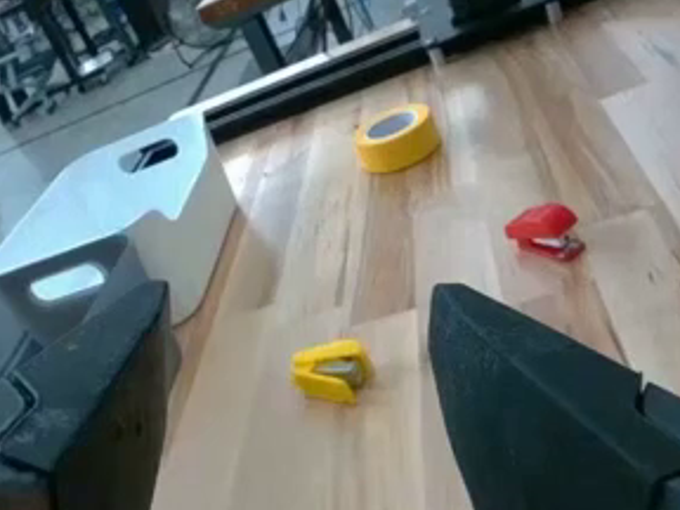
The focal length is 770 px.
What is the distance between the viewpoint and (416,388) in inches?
14.81

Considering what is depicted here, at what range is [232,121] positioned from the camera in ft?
2.597

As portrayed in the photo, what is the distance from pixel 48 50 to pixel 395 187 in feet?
16.349

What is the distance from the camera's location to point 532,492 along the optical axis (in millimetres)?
84

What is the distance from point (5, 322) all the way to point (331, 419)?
0.255 m

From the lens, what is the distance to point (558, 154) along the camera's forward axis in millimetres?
502

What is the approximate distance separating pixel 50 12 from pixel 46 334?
490.7 cm

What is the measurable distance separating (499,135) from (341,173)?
0.127 metres

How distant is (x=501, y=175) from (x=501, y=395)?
0.434 meters

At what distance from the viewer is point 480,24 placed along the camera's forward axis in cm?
70.7

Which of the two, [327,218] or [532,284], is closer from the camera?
[532,284]

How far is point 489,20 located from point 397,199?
0.261 metres

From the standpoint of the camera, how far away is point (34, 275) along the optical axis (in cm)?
48.5

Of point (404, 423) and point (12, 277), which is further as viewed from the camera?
point (12, 277)

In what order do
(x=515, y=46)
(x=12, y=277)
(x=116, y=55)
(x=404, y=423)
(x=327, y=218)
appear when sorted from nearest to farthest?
1. (x=404, y=423)
2. (x=12, y=277)
3. (x=327, y=218)
4. (x=515, y=46)
5. (x=116, y=55)

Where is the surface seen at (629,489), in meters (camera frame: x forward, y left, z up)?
(0.068, -0.023, -0.019)

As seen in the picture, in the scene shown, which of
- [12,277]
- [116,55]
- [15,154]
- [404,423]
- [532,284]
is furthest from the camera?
[116,55]

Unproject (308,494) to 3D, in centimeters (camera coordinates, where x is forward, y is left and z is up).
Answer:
(34.6, 1.5, -10.5)

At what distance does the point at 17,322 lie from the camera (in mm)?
507

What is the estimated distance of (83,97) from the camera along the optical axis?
16.270 feet

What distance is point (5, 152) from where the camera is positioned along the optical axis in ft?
15.232

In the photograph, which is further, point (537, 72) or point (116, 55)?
point (116, 55)

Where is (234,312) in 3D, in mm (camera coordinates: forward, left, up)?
(499, 70, -37)
